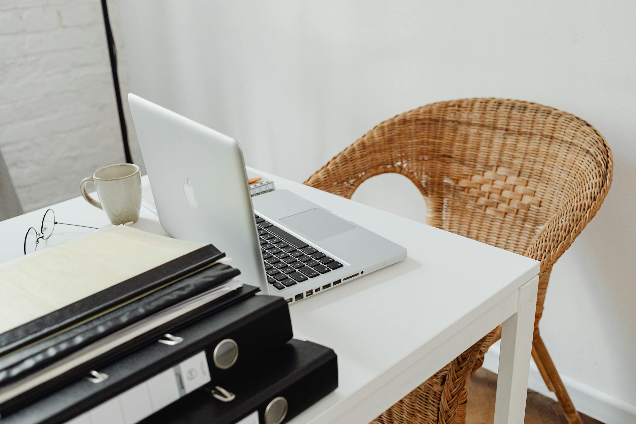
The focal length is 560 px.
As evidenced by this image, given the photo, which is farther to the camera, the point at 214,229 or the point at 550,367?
the point at 550,367

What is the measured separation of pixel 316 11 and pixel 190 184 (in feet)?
3.78

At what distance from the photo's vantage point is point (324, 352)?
1.79 ft

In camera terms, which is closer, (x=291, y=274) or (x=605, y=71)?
(x=291, y=274)

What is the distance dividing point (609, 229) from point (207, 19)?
5.10 feet

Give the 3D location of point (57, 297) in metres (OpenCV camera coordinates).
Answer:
(-0.26, 0.09, 0.56)

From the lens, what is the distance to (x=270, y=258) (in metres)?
0.78

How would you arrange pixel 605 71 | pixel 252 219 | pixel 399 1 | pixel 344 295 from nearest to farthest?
pixel 252 219, pixel 344 295, pixel 605 71, pixel 399 1

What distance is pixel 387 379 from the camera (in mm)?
587

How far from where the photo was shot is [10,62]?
2.18 m

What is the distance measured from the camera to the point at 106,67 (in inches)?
96.3

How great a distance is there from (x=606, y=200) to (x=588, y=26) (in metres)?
0.37

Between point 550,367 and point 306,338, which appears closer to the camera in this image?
point 306,338

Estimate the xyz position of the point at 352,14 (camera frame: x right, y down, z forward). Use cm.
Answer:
(10, -57, 159)

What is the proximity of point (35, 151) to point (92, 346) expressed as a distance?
2100 millimetres

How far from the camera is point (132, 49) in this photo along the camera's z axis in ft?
8.10

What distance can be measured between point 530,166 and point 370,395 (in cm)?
75

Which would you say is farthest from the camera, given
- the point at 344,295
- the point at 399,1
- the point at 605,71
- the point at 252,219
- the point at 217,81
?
the point at 217,81

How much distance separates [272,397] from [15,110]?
7.09 feet

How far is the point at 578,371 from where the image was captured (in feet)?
4.66

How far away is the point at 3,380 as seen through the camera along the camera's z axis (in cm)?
44

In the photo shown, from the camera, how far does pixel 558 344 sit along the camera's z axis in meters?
1.43

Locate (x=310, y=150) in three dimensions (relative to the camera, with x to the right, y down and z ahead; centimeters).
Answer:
(-2, -21, 188)
